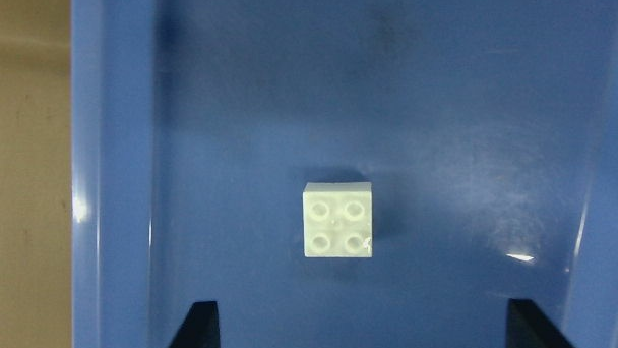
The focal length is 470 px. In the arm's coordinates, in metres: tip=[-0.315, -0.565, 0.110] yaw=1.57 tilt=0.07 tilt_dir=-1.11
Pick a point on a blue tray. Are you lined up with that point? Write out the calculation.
Blue tray: pixel (439, 48)
Spot straight below the gripper: (361, 221)
Gap right in the image ≈ 0.042 m
Gap up in the image ≈ 0.092 m
Image right, in the arm's axes = (cos(yaw), sin(yaw)) = (cos(1.57), sin(1.57)) = (0.001, 1.000)
Image up, in the arm's axes = (-sin(yaw), cos(yaw)) = (-1.000, 0.001)
Move = gap right × image right + gap up × image up = 0.042 × (0.001, 1.000) + 0.092 × (-1.000, 0.001) = (-0.092, 0.042) m
Target = tip + move = (-0.315, -0.565) + (-0.092, 0.042) = (-0.407, -0.523) m
Distance to move = √((-0.092)² + 0.042²) = 0.101 m
Lined up (within 0.02 m)? 0.101 ≥ 0.02, so no
